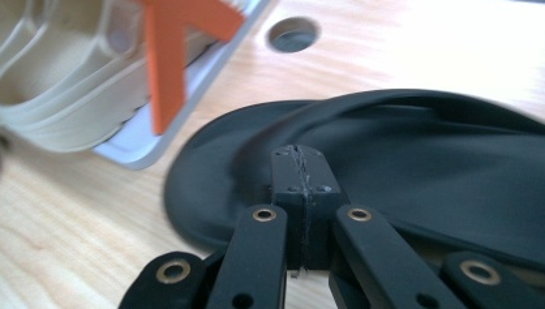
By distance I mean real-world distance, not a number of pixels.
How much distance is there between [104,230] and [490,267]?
0.224m

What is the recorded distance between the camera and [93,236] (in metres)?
0.203

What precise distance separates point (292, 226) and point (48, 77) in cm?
25.7

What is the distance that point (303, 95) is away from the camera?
0.231 metres

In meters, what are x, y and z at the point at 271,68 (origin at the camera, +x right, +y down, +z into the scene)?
(0.000, -0.076, 0.251)

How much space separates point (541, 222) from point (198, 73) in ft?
0.826

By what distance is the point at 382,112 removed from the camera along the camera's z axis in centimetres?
19.9

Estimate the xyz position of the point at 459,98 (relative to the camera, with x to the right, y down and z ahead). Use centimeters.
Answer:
(12.4, -3.7, 18.6)

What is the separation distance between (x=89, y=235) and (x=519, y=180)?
284mm

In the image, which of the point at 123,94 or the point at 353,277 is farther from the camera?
the point at 123,94

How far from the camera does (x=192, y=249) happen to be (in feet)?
0.608

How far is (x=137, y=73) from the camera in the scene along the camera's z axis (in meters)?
0.223

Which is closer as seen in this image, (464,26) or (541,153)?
(541,153)

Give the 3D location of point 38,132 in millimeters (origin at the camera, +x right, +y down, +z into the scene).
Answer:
(-167, -16, 201)

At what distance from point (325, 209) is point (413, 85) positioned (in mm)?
179

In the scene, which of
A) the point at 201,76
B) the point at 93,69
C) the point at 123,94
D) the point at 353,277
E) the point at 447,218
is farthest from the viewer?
the point at 201,76

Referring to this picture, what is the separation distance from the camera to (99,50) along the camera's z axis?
0.199 metres

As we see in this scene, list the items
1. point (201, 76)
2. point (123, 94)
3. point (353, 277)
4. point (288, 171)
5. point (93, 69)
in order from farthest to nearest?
point (201, 76), point (123, 94), point (93, 69), point (288, 171), point (353, 277)

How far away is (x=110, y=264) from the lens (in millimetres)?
191

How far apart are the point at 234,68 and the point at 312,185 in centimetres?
20.4

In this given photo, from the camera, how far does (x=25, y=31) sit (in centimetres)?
23.0

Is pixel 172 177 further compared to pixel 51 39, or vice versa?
pixel 51 39

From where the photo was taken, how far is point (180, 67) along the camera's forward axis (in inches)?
8.44
